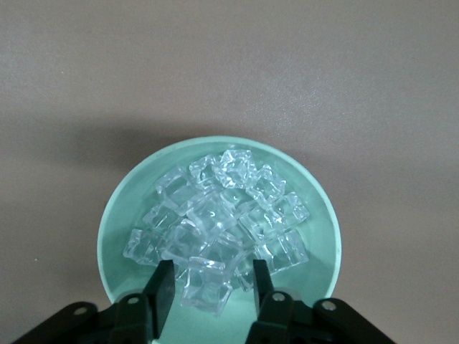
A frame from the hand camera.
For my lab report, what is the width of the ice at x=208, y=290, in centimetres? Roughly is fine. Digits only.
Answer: 3
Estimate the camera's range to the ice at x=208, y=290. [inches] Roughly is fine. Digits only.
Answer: 7
